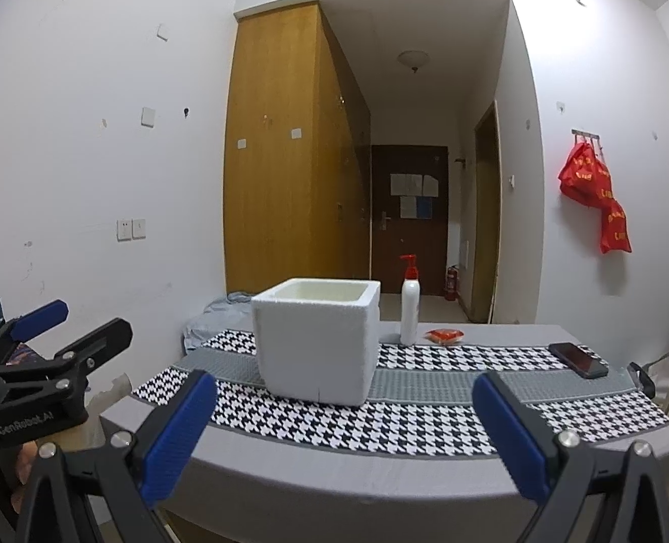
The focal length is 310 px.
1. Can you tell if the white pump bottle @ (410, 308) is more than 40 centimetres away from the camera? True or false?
True
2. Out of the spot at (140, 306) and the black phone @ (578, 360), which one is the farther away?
The spot at (140, 306)
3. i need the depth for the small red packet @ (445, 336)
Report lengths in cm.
About 65.8 centimetres
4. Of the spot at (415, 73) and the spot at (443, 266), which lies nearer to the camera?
The spot at (415, 73)
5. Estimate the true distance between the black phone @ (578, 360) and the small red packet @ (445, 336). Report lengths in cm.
About 32.0 centimetres
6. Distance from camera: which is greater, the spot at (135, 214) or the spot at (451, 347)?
The spot at (135, 214)
